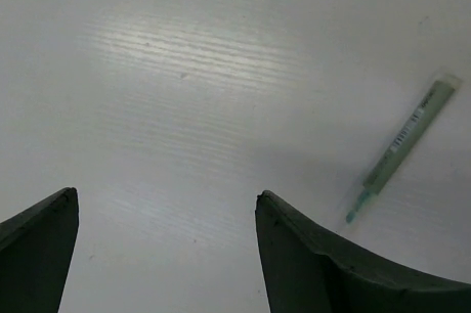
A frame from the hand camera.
Q1. The barcode sticker, left of the hand or right of it?
A1. right

Q2. how far away is the barcode sticker from the camera in this shot
Measure in mm. A rough figure will do. Digits only.
A2. 237

